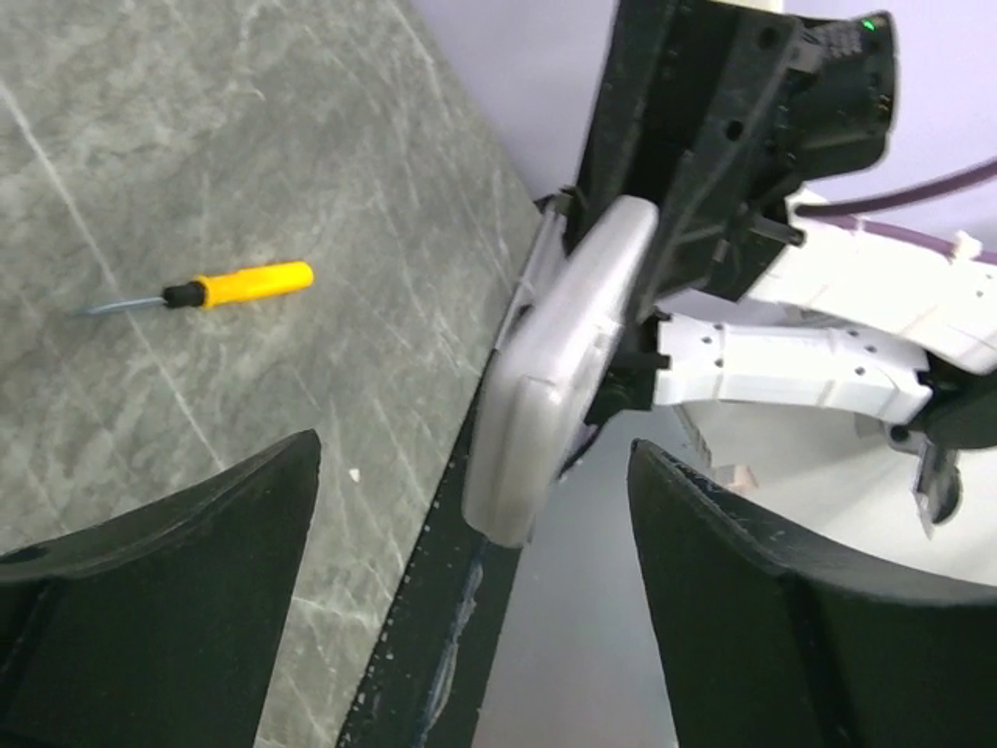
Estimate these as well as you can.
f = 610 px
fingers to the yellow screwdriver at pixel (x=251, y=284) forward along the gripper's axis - 184mm
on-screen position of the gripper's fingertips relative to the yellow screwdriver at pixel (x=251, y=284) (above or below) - below
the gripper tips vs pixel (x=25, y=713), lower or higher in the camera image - higher
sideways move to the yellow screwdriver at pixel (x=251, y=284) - 139mm to the left
